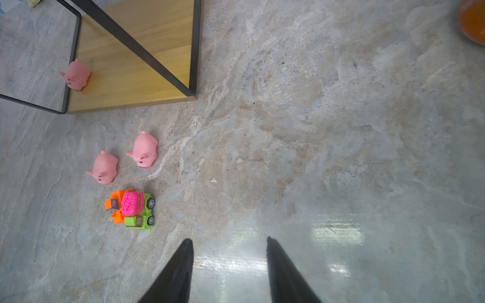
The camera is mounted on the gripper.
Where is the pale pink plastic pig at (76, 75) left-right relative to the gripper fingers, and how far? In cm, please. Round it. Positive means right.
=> -27
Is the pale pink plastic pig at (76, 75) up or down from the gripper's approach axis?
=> up
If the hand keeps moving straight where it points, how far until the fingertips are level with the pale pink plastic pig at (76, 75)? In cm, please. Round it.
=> 27
